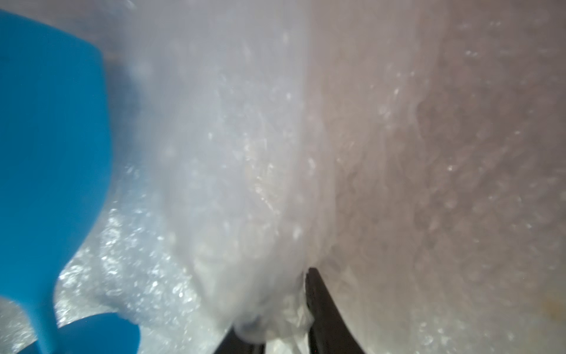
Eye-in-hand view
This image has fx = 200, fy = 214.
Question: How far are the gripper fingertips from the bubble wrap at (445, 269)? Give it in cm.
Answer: About 7.7 centimetres from the bubble wrap at (445, 269).

